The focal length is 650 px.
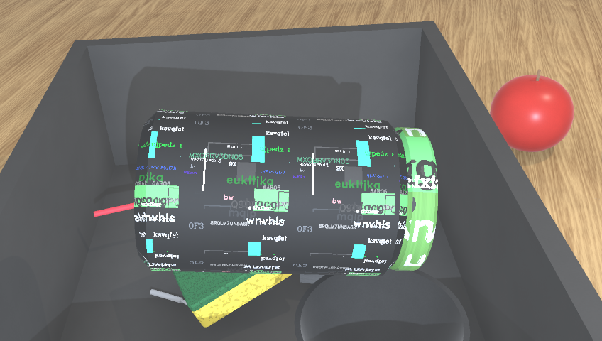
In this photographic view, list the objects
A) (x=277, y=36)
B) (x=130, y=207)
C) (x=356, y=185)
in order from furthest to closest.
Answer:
(x=277, y=36) > (x=130, y=207) > (x=356, y=185)

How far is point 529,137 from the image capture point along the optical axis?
56.3cm

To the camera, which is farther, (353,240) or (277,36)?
(277,36)

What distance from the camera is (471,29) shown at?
0.832 metres

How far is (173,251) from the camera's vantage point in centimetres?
30.6

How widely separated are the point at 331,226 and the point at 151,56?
0.297 meters

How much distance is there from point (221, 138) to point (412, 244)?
10.6 cm

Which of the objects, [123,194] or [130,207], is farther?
[123,194]

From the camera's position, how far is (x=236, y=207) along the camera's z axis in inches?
11.76

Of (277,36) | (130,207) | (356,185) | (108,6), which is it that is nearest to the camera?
(356,185)

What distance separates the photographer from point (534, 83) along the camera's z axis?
22.28 inches

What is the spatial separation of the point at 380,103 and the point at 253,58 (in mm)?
119

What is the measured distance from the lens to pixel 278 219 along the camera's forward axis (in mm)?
302

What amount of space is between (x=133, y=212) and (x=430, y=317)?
28.0cm

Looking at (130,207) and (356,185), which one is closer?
(356,185)

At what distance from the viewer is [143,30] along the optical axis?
86.6 cm

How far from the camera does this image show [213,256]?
31.0 cm

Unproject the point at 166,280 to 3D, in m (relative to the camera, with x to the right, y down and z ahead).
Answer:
(-0.097, 0.079, 0.470)

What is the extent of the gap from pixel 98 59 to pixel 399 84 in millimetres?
255

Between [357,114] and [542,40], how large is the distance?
0.345 m

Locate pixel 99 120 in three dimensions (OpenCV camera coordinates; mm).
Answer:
(-171, -42, 551)

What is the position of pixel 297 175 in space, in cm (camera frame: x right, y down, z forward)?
(-0.2, 0.2, 30.2)

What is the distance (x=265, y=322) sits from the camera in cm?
43.4
